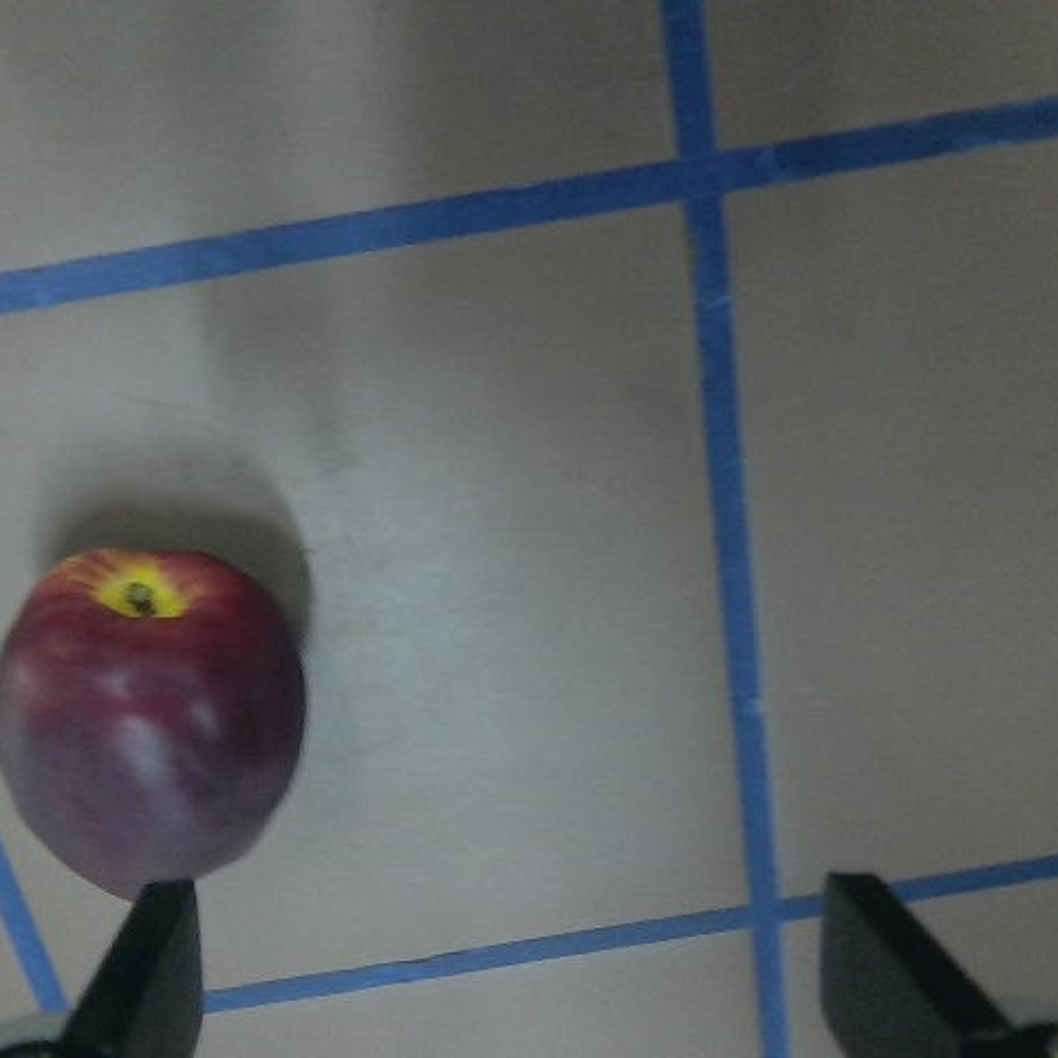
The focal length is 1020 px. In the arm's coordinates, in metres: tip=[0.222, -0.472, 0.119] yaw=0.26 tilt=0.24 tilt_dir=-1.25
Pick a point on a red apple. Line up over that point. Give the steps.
Red apple: at (146, 693)
Where the gripper would land: (463, 592)
Error right in the picture ≈ -0.074 m
Error up in the picture ≈ -0.003 m
Picture right, in the arm's axes = (cos(yaw), sin(yaw)) = (cos(0.26), sin(0.26)) = (0.966, 0.257)
Picture up, in the arm's axes = (-sin(yaw), cos(yaw)) = (-0.257, 0.966)
Move = error right × picture right + error up × picture up = -0.074 × (0.966, 0.257) + (-0.003) × (-0.257, 0.966) = (-0.071, -0.022) m
New position = tip + move = (0.222, -0.472) + (-0.071, -0.022) = (0.151, -0.494) m
Distance to move = √((-0.071)² + (-0.022)²) = 0.074 m
Already lined up (within 0.02 m)? 0.074 ≥ 0.02, so no
